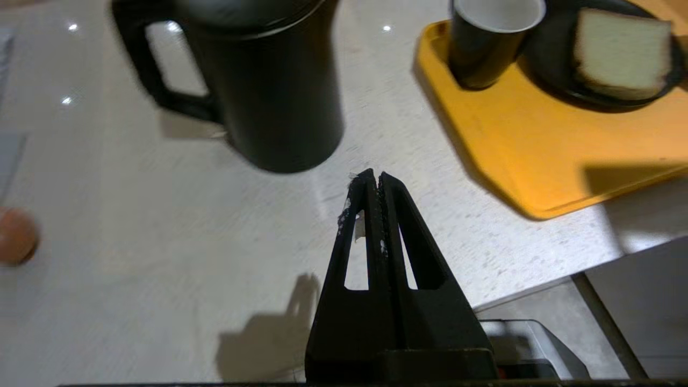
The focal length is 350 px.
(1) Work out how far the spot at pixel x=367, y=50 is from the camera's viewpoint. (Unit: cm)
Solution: 47 cm
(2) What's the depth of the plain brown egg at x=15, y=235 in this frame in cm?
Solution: 32 cm
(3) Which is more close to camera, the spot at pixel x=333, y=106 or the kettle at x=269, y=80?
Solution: The kettle at x=269, y=80
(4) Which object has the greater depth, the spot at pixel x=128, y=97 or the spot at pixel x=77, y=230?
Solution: The spot at pixel x=128, y=97
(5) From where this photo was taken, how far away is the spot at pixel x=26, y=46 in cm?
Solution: 47 cm
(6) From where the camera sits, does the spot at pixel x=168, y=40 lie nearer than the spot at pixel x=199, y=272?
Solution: No
